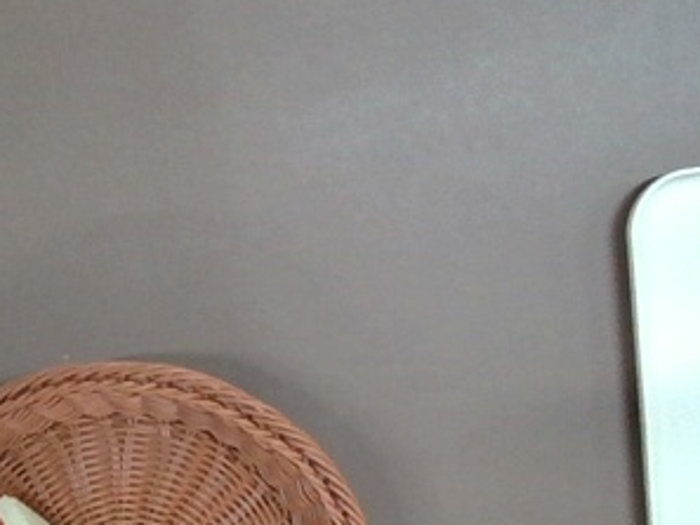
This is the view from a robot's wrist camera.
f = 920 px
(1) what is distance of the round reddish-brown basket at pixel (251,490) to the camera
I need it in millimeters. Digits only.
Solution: 522
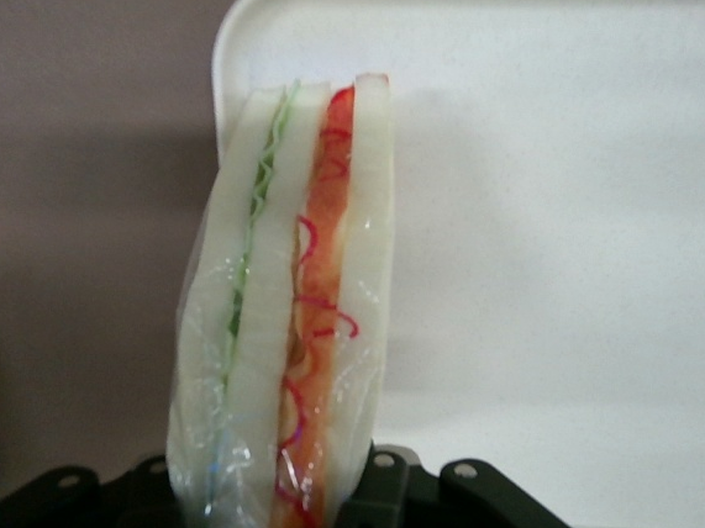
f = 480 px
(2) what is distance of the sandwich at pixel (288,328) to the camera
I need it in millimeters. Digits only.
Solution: 111
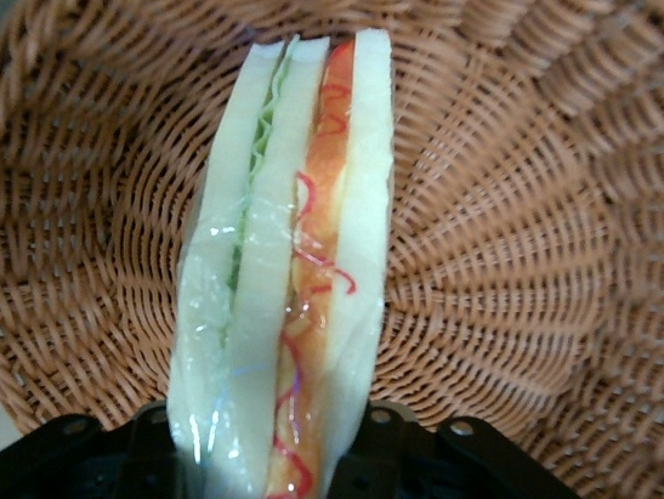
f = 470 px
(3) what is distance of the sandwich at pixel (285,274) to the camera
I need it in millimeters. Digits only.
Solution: 111
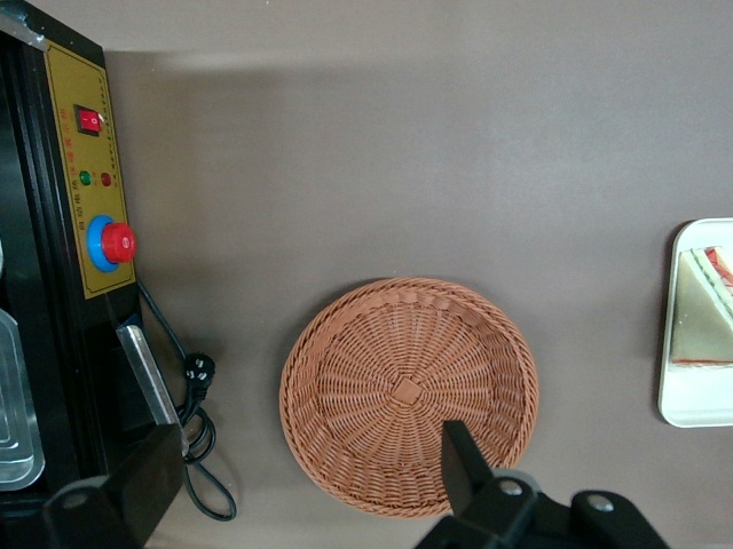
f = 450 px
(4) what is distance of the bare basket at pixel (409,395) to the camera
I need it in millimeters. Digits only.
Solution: 539
